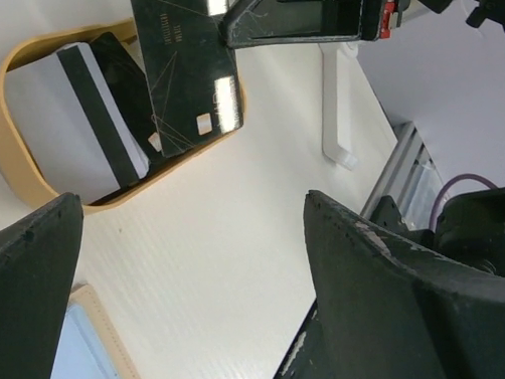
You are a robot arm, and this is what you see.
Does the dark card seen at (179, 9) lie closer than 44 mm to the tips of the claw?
Nope.
